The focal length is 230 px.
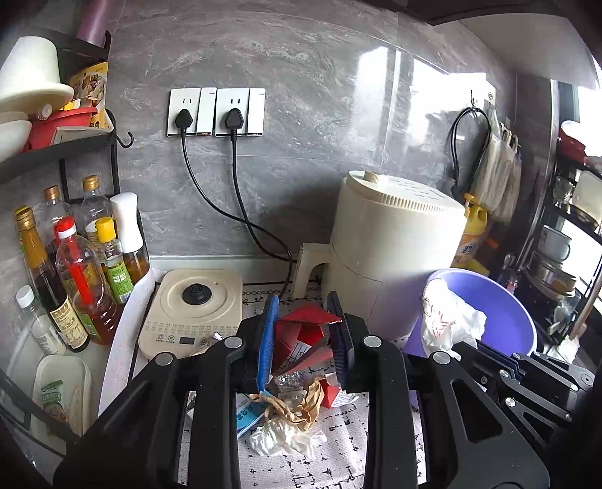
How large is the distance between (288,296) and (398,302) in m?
0.228

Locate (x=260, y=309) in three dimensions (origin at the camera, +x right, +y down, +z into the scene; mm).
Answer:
(-77, 131, 429)

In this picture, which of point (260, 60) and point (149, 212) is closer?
point (260, 60)

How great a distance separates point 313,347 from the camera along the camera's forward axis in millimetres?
104

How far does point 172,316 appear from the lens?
33.8 cm

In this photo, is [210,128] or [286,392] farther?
[210,128]

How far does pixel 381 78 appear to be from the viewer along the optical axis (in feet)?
1.233

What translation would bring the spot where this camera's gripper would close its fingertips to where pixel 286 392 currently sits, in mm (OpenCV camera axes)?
(-18, 167, 130)

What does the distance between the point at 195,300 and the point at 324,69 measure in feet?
1.618

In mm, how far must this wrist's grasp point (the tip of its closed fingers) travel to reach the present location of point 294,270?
389

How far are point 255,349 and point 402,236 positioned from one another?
25.7cm

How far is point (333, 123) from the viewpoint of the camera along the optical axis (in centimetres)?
40.8

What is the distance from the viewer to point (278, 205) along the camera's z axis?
463mm

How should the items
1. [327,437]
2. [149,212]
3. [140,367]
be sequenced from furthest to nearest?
[149,212] → [140,367] → [327,437]

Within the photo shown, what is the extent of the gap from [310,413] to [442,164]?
617 millimetres

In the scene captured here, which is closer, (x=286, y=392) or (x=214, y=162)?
(x=286, y=392)

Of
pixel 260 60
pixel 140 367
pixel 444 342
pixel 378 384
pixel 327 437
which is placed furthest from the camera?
pixel 260 60

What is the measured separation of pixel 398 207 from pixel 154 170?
42.1 centimetres

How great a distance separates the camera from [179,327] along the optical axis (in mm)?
320

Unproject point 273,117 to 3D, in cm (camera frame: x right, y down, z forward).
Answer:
(-4.8, -22.5, 37.9)

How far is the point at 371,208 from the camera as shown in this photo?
11.25 inches

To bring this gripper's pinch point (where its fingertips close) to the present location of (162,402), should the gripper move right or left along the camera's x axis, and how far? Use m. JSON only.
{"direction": "left", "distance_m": 0.038}

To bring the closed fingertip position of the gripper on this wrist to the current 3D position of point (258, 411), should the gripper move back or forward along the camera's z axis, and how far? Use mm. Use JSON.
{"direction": "forward", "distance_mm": 97}

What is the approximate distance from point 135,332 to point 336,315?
1.283 feet

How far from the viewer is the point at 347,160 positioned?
452 millimetres

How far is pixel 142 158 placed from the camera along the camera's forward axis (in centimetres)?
34.5

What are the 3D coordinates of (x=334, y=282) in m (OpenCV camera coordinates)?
(0.057, 0.069, 0.380)
